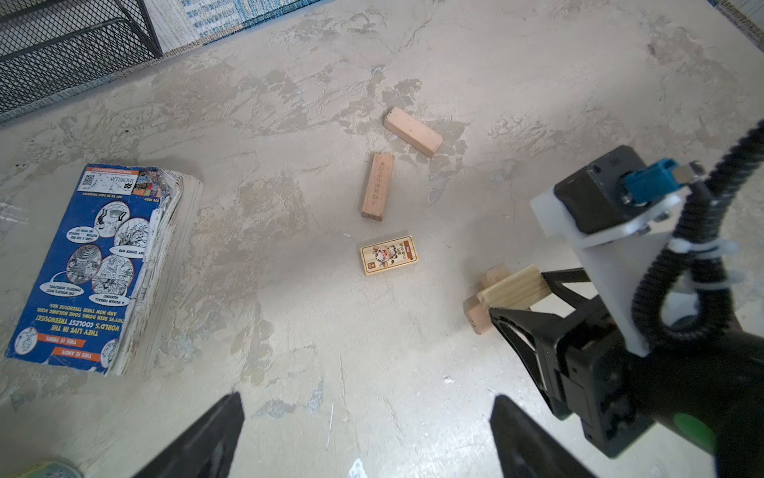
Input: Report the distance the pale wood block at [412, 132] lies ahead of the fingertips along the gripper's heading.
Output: about 28.6 centimeters
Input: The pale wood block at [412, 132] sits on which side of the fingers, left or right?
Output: right
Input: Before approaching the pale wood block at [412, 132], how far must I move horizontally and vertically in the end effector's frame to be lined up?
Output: right: 6.1 centimeters; up: 4.1 centimeters
